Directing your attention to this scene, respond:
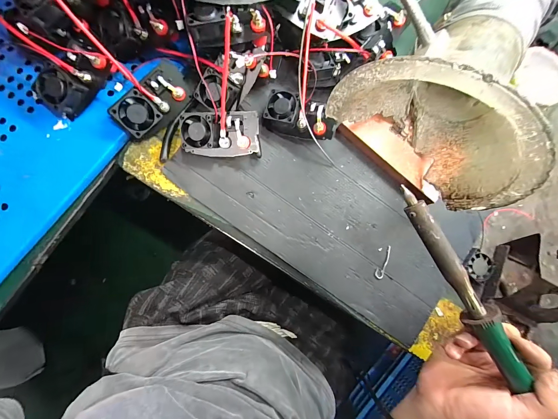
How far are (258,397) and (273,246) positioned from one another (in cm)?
19.5

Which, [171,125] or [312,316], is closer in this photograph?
[171,125]

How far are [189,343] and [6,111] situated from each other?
1.232 feet

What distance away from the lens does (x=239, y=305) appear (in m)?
0.411

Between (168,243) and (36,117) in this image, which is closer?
(36,117)

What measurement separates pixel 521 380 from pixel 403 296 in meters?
0.137

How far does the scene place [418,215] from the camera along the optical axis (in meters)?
0.254

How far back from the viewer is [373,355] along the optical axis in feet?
2.839

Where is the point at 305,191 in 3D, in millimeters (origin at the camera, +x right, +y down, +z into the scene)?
(37, -25, 364)

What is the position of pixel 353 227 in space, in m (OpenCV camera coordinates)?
(0.104, 0.025, 0.368)

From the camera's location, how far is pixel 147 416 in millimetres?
259

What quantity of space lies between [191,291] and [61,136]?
26.5cm

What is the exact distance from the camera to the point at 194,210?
347mm

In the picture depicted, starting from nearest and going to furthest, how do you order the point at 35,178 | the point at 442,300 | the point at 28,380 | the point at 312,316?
the point at 35,178 → the point at 442,300 → the point at 312,316 → the point at 28,380

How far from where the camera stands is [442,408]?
0.881 feet

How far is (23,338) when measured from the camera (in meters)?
0.895

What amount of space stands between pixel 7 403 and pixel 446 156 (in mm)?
512

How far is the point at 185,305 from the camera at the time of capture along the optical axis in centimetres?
39.8

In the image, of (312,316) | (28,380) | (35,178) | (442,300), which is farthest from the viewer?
(28,380)

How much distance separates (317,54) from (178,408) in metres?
0.455

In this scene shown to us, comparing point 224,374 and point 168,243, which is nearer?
point 224,374

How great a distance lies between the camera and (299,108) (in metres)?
0.340

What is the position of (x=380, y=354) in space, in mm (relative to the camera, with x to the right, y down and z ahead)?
(321, 462, 841)
